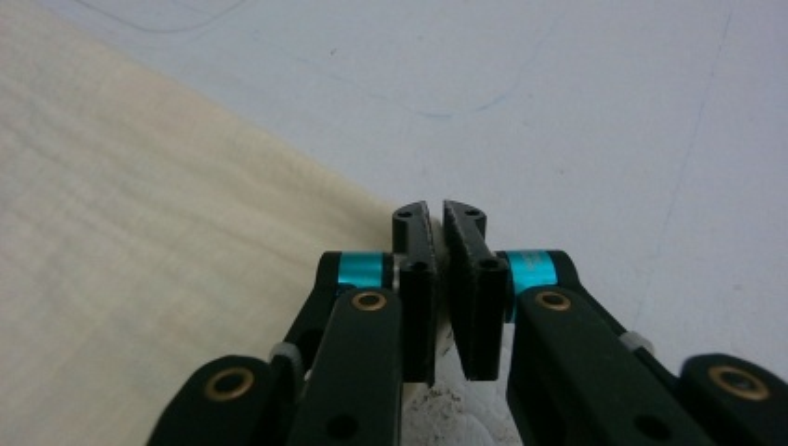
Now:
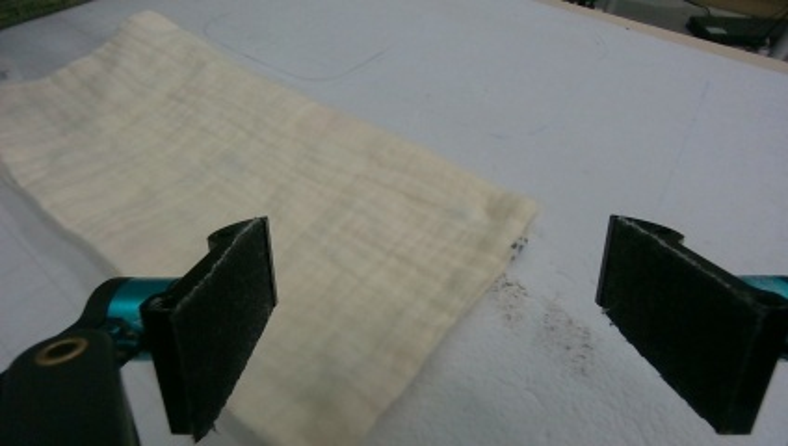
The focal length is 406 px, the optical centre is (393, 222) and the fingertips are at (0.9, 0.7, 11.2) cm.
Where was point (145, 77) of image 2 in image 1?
out of view
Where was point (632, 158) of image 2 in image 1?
[629, 143]
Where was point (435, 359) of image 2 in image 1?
out of view
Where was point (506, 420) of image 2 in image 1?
out of view
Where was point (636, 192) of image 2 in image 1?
[635, 202]
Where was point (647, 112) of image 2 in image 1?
[649, 64]
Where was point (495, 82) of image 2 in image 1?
[433, 25]
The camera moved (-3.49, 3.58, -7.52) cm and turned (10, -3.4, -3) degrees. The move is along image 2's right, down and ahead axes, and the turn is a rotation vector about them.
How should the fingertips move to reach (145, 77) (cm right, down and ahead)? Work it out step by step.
In image 1: out of view, so can't triangulate
Estimated depth ≈ 27.3 cm
Right of the camera ≈ -16.9 cm
Down from the camera ≈ -9.9 cm
From the fingertips = (right, down, depth) - fingertips = (-16.9, -9.9, 27.3) - (0.9, 0.7, 11.2) = (-17.8, -10.6, 16.1) cm
Between the fingers? no
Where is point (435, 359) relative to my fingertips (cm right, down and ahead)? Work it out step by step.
In image 1: out of view, so can't triangulate
Estimated depth ≈ 15.1 cm
Right of the camera = (x - centre x) * depth / focal length = (435 - 393) * 15.1 / 406 = 1.6 cm
Down from the camera = (y - centre y) * depth / focal length = (359 - 222) * 15.1 / 406 = 5.1 cm
From the fingertips = (right, down, depth) - fingertips = (1.6, 5.1, 15.1) - (0.9, 0.7, 11.2) = (0.7, 4.4, 3.9) cm
Between the fingers? no
